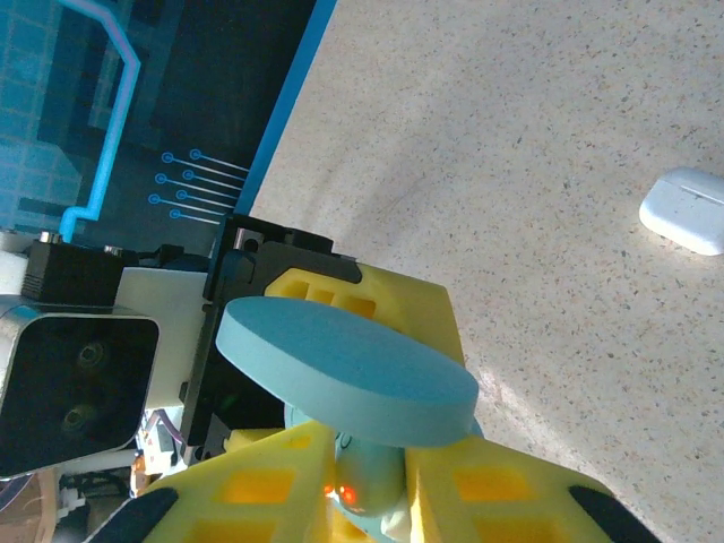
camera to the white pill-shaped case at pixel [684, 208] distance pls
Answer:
approximately 0.277 m
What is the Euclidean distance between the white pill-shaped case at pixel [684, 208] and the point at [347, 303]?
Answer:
approximately 0.264 m
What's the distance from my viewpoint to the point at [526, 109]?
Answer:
approximately 0.390 m
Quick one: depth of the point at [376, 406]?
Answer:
approximately 0.068 m
